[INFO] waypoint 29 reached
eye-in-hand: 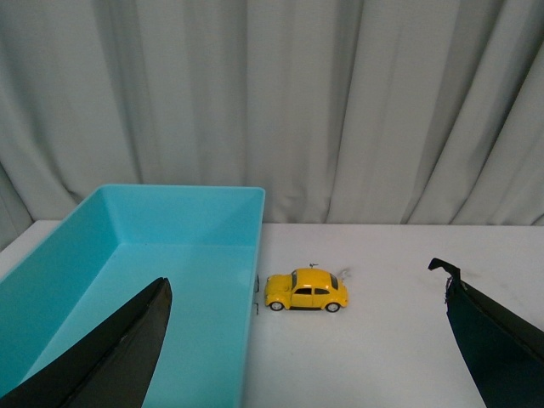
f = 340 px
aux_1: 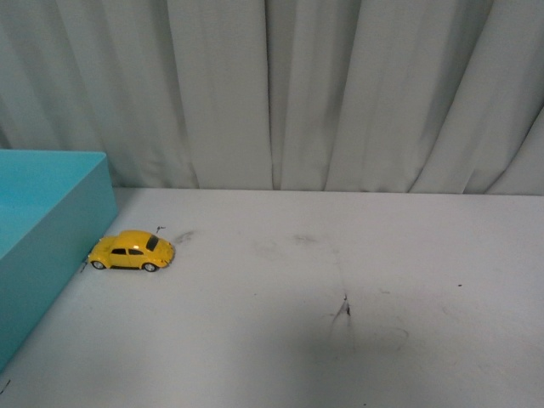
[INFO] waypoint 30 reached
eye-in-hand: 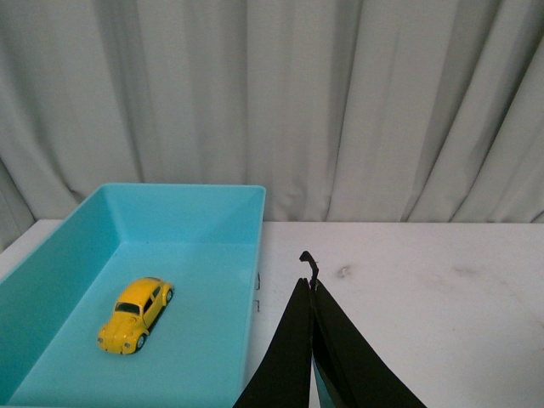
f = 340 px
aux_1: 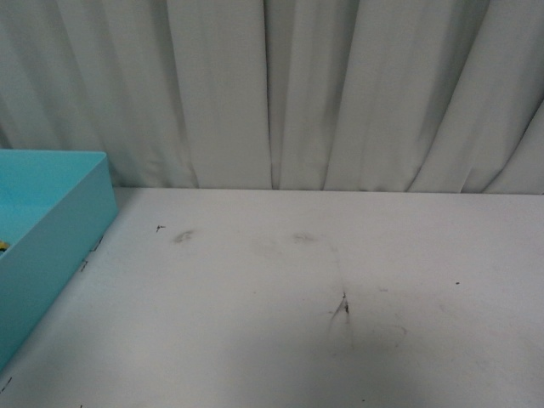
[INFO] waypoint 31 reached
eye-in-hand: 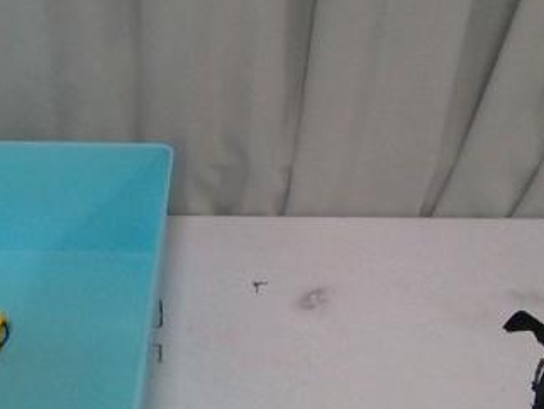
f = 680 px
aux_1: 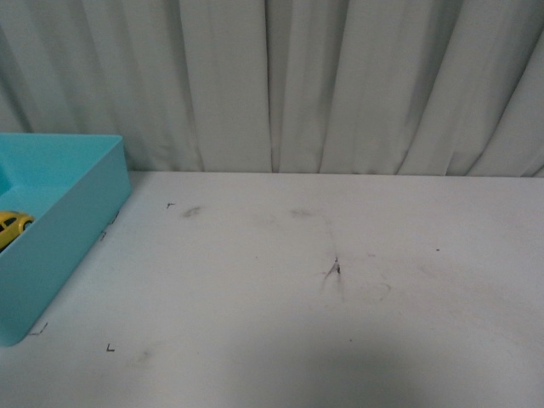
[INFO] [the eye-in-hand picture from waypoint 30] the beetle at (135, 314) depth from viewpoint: 36.6 cm
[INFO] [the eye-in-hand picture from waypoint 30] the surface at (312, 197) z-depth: 55.7 cm
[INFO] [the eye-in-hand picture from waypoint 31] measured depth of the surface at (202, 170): 54.4 cm
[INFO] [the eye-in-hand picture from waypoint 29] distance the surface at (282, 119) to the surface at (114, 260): 32.0 cm
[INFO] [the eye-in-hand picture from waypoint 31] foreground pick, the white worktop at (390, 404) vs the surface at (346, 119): the white worktop at (390, 404)
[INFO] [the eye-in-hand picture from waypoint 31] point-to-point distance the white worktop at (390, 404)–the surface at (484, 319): 13.4 cm
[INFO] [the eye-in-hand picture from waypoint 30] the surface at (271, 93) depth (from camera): 45.0 cm
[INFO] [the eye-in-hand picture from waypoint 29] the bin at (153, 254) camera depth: 51.4 cm
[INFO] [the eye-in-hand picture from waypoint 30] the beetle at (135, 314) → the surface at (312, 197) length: 31.6 cm
